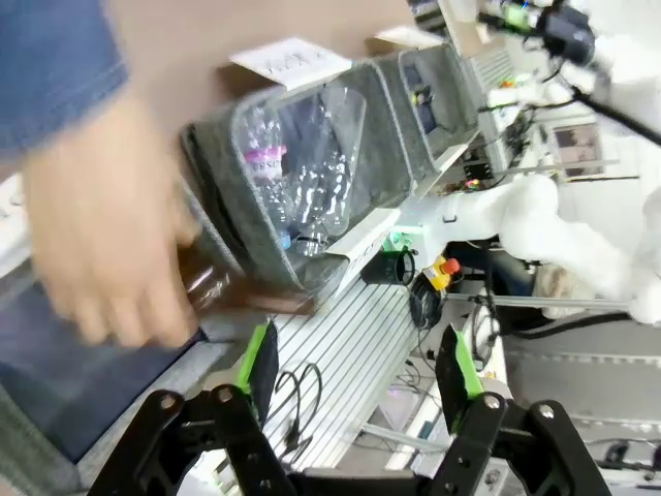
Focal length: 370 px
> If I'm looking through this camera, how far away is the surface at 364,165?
55.9 centimetres
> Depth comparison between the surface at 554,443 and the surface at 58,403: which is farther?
the surface at 58,403
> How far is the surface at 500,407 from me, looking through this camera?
9.0 centimetres
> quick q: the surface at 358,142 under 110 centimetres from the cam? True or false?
true
